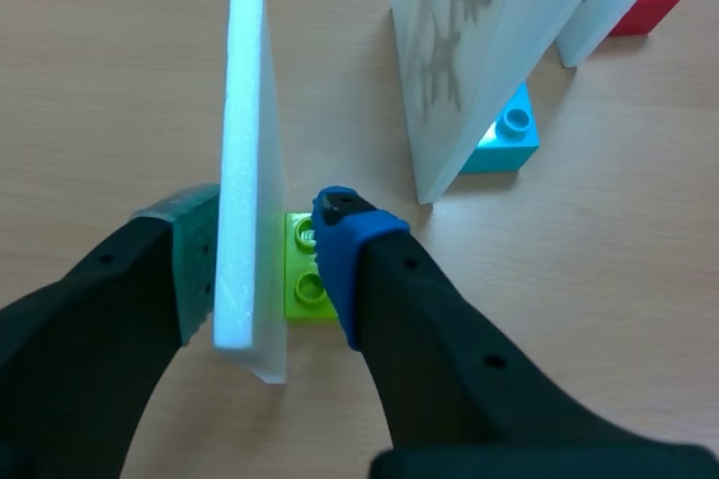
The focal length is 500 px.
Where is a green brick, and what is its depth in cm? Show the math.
Pixel: (308, 273)
Edges: (307, 212), (310, 320)
Span in the image = √((310 − 307)² + (320 − 212)²) = 108 px
True span ≈ 3.4 cm
Distance = focal length × true span ÷ span in the image = 500 × 3.4 ÷ 108 = 15.7 cm
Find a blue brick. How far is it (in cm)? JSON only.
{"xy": [503, 139], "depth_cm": 16.1}
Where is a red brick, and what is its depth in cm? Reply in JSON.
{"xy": [649, 4], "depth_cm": 18.0}
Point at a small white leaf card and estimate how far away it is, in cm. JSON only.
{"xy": [245, 170], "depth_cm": 7.8}
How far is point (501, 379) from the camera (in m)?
0.062
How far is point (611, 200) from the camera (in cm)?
17.3
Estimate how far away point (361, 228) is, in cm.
9.6
